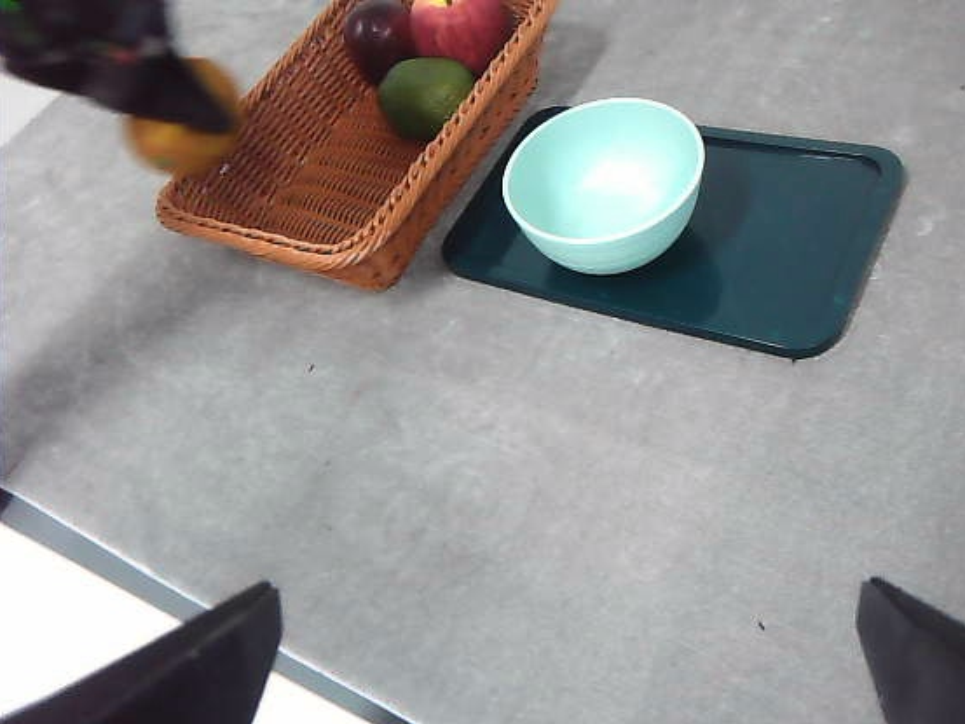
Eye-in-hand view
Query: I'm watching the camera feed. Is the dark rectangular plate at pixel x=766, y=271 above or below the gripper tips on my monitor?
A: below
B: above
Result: B
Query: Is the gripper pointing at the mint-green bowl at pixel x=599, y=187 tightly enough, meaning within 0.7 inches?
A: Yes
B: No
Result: B
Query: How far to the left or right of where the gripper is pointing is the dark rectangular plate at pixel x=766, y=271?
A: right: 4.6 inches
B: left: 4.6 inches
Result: A
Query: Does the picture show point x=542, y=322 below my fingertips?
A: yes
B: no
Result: B
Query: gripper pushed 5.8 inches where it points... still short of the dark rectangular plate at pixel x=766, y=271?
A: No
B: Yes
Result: B
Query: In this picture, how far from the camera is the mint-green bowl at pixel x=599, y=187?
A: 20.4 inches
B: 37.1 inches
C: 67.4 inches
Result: A
